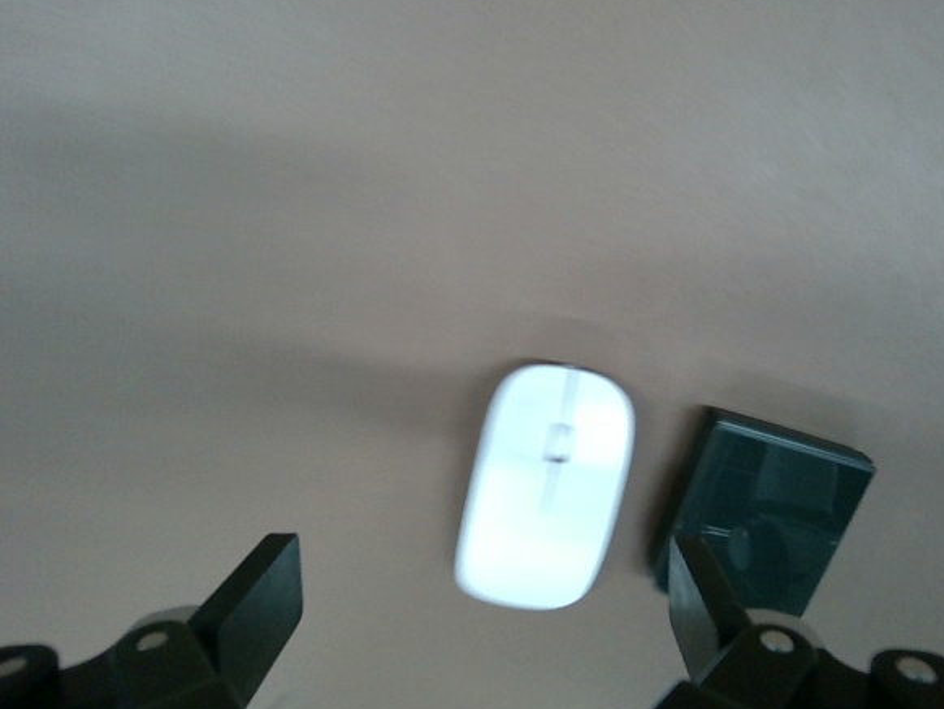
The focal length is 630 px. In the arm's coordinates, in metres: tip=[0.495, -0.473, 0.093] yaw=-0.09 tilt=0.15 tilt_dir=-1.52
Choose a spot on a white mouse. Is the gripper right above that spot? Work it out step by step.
White mouse: pixel (554, 452)
Where the gripper would land: (493, 449)
Offset right in the picture ≈ 0.023 m
Offset up in the picture ≈ -0.002 m
Picture right, in the arm's axes = (cos(yaw), sin(yaw)) = (cos(-0.09), sin(-0.09)) = (0.996, -0.090)
Picture up, in the arm's axes = (-sin(yaw), cos(yaw)) = (0.090, 0.996)
Move = offset right × picture right + offset up × picture up = 0.023 × (0.996, -0.090) + (-0.002) × (0.090, 0.996) = (0.023, -0.004) m
Goal = tip + move = (0.495, -0.473) + (0.023, -0.004) = (0.518, -0.477) m
Distance to move = √(0.023² + (-0.004)²) = 0.023 m
Lined up (within 0.02 m)? 0.023 ≥ 0.02, so no
